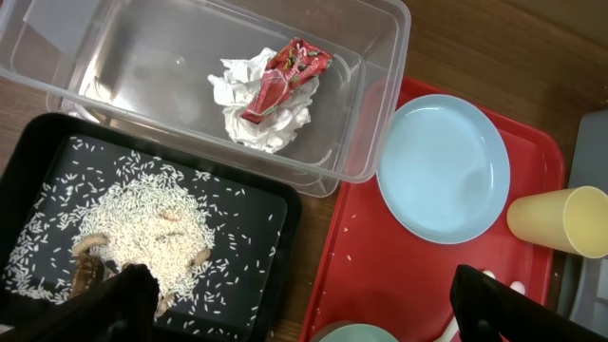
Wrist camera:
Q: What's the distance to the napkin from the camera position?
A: About 31.0 centimetres.
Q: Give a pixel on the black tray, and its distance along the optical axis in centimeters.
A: <266, 247>, 34.0 centimetres
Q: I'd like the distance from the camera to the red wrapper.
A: About 33.2 centimetres.
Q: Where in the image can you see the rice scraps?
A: <142, 223>
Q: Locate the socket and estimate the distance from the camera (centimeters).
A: No socket visible.
